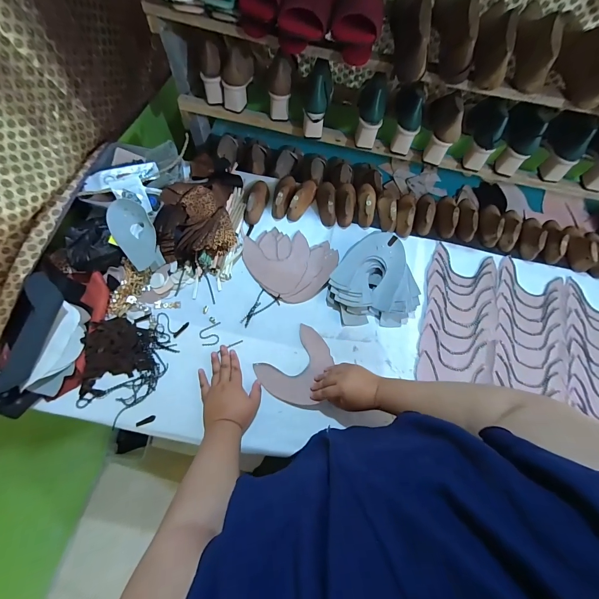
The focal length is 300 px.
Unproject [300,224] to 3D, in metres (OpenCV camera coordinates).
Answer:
(0.004, -0.202, 0.799)

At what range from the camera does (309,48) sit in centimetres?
59.6

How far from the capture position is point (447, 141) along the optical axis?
699 millimetres

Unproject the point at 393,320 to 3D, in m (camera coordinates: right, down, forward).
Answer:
(0.221, 0.050, 0.703)

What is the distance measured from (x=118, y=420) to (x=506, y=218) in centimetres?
102.4

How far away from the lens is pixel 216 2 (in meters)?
0.55

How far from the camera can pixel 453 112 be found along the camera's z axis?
677 millimetres

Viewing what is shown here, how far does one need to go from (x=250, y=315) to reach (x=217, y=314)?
0.08 meters

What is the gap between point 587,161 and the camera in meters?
0.74

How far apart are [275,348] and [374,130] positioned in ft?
1.88

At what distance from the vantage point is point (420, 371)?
66.3 centimetres

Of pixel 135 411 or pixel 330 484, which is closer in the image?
pixel 330 484

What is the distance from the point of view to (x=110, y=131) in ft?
2.65

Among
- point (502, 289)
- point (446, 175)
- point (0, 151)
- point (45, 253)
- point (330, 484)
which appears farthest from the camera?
point (446, 175)

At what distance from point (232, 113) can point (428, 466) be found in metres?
0.88

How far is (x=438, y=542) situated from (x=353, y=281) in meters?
0.54

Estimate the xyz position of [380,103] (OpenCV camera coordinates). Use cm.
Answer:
(18.3, -44.3, 67.6)

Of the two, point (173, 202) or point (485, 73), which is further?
point (173, 202)

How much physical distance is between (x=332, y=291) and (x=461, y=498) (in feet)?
1.67

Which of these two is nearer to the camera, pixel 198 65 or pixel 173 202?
pixel 173 202

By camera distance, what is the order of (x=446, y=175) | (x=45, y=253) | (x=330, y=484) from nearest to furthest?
(x=330, y=484) < (x=45, y=253) < (x=446, y=175)

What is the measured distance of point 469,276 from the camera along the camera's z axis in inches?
30.05

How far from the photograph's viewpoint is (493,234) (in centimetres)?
77.6
